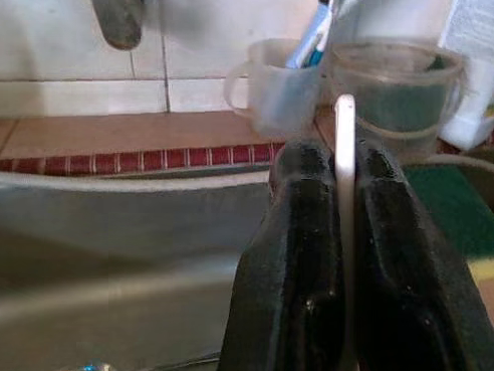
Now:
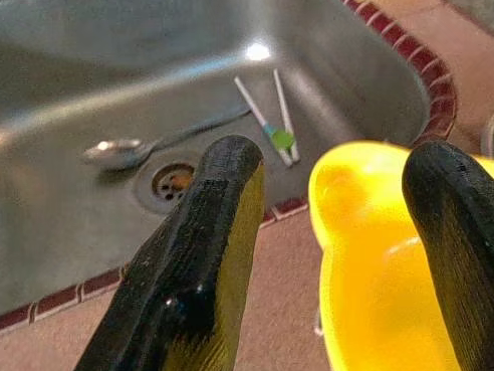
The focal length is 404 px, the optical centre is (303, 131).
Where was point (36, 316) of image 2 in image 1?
out of view
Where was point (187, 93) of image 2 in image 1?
[193, 299]
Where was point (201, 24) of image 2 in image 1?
[228, 225]
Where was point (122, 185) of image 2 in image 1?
out of view
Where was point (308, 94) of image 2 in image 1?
hidden
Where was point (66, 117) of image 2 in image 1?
[42, 310]
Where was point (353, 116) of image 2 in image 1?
out of view
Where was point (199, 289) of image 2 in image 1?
on the gripper
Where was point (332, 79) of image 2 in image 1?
hidden
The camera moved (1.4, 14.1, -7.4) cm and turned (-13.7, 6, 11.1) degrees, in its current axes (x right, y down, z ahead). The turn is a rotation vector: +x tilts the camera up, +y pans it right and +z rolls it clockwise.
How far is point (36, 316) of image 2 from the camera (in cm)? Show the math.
In image 1: out of view, so can't triangulate
Depth by eye ≈ 17.9 cm
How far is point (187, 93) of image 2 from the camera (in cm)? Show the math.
In image 1: (193, 299)
Lens distortion: small
With the camera's turn undone = (193, 299) rotated by (13.7, -6, -11.1) degrees = (180, 219)
Disparity in y = 219 - 93 = 126 px
Pixels from centre = 219 - 131 = 88 px
Depth = (focal length * move down - pixels from centre * move ahead) / disparity = (404 * 14.1 - 88 * (-7.4)) / 126 = (5696.4 - (-651.2)) / 126 = 6347.6 / 126 = 50.4 cm
